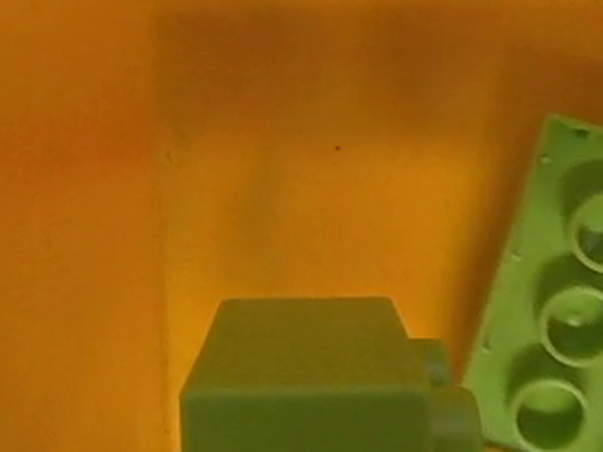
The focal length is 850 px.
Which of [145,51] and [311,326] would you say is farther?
[145,51]

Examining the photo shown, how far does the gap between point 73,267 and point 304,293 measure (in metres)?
0.05

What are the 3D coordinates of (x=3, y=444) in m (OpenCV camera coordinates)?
(-0.035, 0.025, 0.101)

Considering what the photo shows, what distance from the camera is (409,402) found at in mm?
63

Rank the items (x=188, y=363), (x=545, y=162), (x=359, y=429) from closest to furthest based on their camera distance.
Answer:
(x=359, y=429), (x=545, y=162), (x=188, y=363)

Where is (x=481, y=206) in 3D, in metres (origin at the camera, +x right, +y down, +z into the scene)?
(0.032, -0.004, 0.149)

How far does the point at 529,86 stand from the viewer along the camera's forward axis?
0.474 ft

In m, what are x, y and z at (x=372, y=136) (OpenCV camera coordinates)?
(0.013, -0.016, 0.150)

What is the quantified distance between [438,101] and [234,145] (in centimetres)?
3.7

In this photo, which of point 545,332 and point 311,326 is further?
point 545,332

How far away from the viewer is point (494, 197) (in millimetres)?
149

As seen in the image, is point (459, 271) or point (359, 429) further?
point (459, 271)

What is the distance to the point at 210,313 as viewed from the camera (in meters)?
0.16

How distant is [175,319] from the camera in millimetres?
158

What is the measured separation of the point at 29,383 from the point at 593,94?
0.10 meters

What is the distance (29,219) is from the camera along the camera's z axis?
0.344 ft

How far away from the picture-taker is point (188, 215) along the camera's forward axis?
15.5cm

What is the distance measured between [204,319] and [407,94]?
0.181 ft

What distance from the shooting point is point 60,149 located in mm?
112

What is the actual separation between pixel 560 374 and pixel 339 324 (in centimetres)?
6.9

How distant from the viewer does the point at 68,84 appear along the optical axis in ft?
0.37

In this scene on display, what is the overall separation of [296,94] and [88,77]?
4.2cm

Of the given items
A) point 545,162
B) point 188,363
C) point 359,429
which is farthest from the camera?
point 188,363
